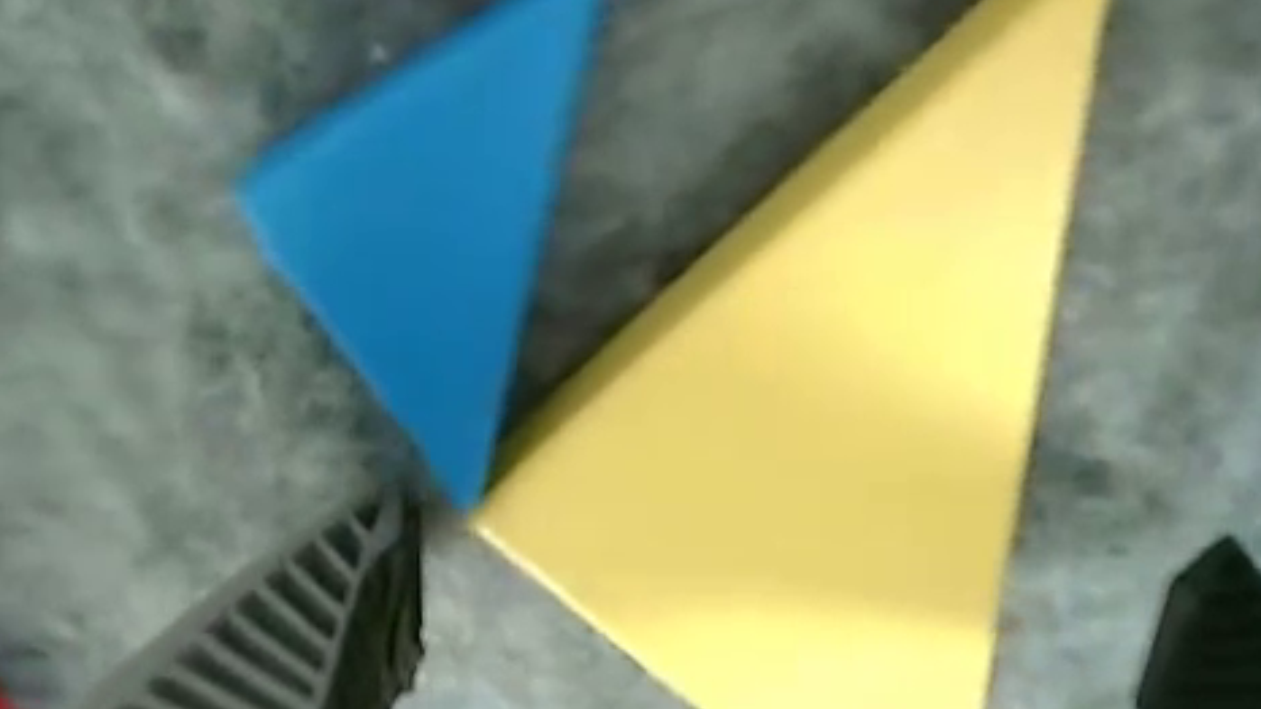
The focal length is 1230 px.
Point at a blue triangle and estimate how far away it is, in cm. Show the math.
Position in the image: (439, 193)
Edges: (261, 159), (544, 230)
Apparent size = sqrt((544 - 261)**2 + (230 - 159)**2) = 292 px
True size ~ 2.2 cm
Distance from the camera = focal length * true size / apparent size = 1230 * 2.2 / 292 = 9.3 cm
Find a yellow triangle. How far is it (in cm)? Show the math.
Position in the image: (832, 415)
Edges: (608, 345), (1035, 418)
Apparent size = sqrt((1035 - 608)**2 + (418 - 345)**2) = 433 px
True size ~ 3.7 cm
Distance from the camera = focal length * true size / apparent size = 1230 * 3.7 / 433 = 10.5 cm
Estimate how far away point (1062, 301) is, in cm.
10.6
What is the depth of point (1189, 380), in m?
0.110
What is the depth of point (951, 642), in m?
0.114
